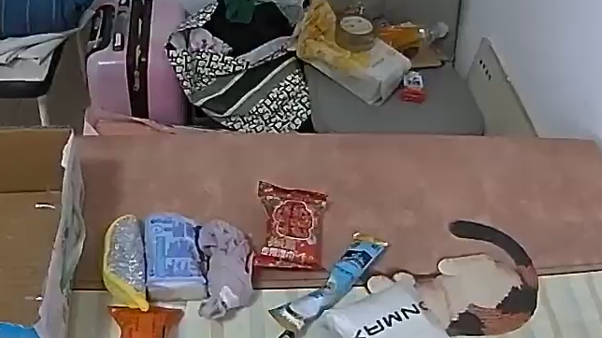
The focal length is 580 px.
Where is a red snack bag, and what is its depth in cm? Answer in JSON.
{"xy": [290, 227], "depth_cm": 67.3}
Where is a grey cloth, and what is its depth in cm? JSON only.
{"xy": [228, 276], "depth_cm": 61.0}
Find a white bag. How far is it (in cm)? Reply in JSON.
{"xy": [394, 334], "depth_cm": 56.9}
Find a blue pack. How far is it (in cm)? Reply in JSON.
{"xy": [170, 256], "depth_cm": 61.9}
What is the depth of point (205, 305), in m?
0.598
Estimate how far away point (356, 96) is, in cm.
131.2
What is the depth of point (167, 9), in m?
1.374
